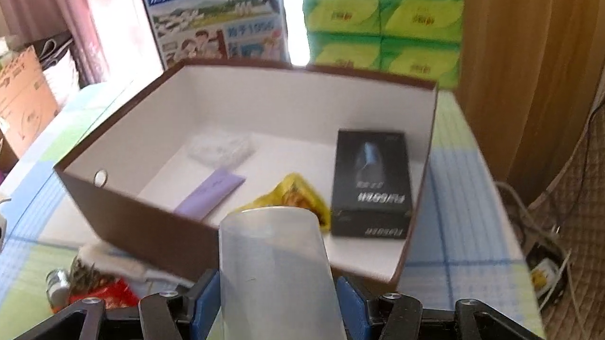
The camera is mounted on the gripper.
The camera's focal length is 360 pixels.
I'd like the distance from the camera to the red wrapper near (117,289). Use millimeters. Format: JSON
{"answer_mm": 330}
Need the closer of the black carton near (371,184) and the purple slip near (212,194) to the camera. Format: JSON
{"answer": "black carton"}
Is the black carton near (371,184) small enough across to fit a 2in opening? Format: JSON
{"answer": false}
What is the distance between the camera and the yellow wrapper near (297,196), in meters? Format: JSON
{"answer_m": 0.382}
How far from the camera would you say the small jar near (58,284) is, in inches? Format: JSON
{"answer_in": 12.8}
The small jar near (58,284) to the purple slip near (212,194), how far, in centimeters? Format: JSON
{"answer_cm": 20.9}
